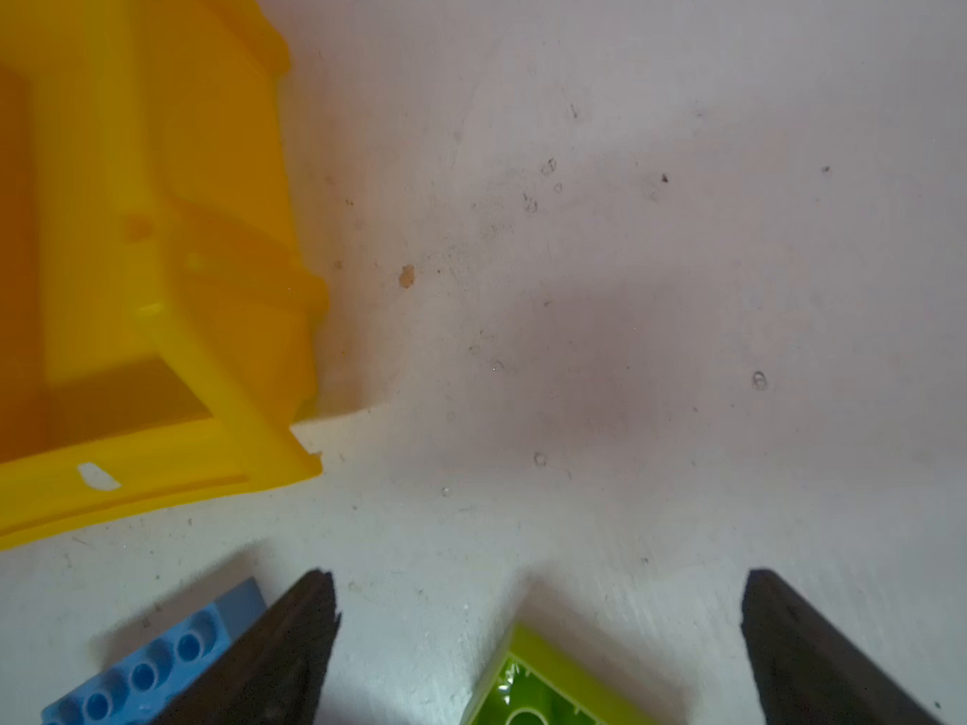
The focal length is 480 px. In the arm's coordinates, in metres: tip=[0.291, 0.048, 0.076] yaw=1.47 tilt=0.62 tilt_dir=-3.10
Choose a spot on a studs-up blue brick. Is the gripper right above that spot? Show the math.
Studs-up blue brick: pixel (108, 709)
Going straight down, the gripper lands at: (550, 515)
Error right in the picture ≈ -0.135 m
Error up in the picture ≈ -0.053 m
Picture right, in the arm's axes = (cos(yaw), sin(yaw)) = (cos(1.47), sin(1.47)) = (0.101, 0.995)
Picture up, in the arm's axes = (-sin(yaw), cos(yaw)) = (-0.995, 0.101)
Move = error right * picture right + error up * picture up = -0.135 * (0.101, 0.995) + (-0.053) * (-0.995, 0.101) = (0.039, -0.140) m
Target = tip + move = (0.291, 0.048) + (0.039, -0.140) = (0.330, -0.092) m
Distance to move = sqrt(0.039^2 + (-0.140)^2) = 0.145 m
Lined up (within 0.02 m)? 0.145 >= 0.02, so no
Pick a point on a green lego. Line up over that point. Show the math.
Green lego: pixel (543, 706)
Going straight down, the gripper lands at: (550, 515)
Error right in the picture ≈ -0.001 m
Error up in the picture ≈ -0.045 m
Picture right, in the arm's axes = (cos(yaw), sin(yaw)) = (cos(1.47), sin(1.47)) = (0.101, 0.995)
Picture up, in the arm's axes = (-sin(yaw), cos(yaw)) = (-0.995, 0.101)
Move = error right * picture right + error up * picture up = -0.001 * (0.101, 0.995) + (-0.045) * (-0.995, 0.101) = (0.045, -0.006) m
Target = tip + move = (0.291, 0.048) + (0.045, -0.006) = (0.336, 0.042) m
Distance to move = sqrt(0.045^2 + (-0.006)^2) = 0.045 m
Lined up before the move (within 0.02 m)? 0.045 >= 0.02, so no
